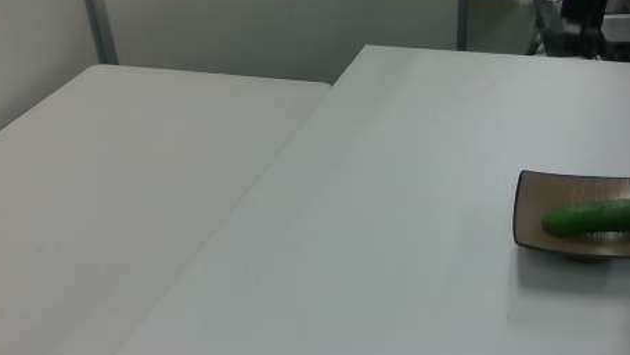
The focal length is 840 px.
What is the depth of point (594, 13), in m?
1.04
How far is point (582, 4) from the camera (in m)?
0.93
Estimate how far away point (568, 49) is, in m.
0.98
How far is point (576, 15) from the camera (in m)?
0.94
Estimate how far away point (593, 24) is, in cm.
104.5
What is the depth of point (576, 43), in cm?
96.9
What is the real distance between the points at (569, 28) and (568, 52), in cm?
3.1
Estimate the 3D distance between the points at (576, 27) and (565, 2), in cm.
3.7
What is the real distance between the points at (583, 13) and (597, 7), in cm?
12.0
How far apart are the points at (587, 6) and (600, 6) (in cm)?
9.5
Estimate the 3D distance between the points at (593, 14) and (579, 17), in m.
0.12
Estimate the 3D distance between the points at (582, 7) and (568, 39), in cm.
4.9
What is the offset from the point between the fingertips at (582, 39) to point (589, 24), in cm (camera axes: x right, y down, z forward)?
1.8, -2.7, 3.0
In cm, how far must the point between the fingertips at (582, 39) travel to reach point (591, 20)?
4.5
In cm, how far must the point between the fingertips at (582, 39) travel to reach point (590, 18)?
4.5
